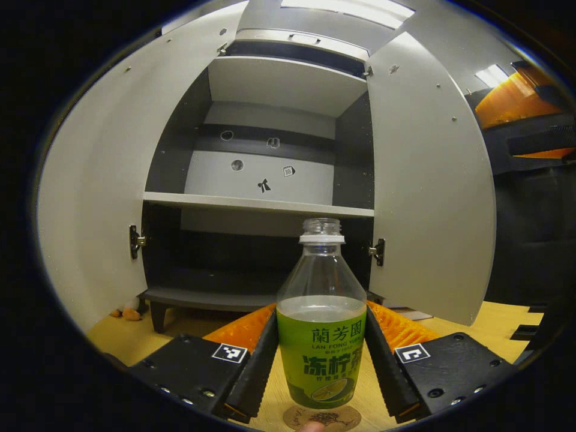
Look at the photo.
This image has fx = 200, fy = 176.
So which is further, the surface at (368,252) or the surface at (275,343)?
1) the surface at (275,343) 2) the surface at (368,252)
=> 2)
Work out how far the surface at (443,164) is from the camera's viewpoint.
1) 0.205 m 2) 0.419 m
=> 1)
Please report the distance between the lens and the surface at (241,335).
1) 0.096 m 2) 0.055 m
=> 1)
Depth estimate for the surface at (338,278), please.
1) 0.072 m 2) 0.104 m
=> 2)
